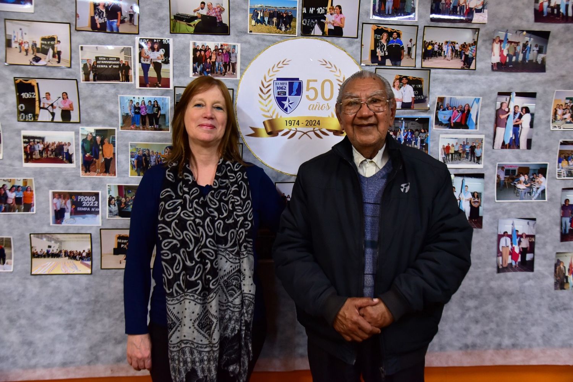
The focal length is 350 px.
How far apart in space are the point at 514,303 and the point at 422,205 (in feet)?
3.70

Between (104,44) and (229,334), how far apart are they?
1359mm

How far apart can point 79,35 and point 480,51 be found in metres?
1.88

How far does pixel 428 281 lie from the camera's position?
1.06 meters

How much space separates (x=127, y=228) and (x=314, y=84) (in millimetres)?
1110

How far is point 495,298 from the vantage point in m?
1.78

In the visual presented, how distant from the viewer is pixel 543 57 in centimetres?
172

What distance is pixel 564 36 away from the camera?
1.72 metres

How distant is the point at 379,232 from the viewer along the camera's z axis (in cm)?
112

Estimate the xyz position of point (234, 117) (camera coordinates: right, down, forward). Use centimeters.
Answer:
(-21, -29, 139)

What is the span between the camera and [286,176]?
167cm

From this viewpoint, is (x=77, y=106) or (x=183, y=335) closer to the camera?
(x=183, y=335)

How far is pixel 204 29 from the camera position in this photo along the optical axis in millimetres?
1564

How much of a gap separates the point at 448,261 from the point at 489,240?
0.85 m

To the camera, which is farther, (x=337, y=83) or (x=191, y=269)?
(x=337, y=83)

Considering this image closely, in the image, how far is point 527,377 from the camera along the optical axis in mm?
1825

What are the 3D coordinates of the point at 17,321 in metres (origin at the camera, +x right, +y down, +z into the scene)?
(-1.26, 0.61, 1.62)

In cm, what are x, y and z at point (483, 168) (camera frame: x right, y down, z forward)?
(98, -11, 173)

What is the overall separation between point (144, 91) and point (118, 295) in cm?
97

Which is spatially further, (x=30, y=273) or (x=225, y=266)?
(x=30, y=273)

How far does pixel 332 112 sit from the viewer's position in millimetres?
1653
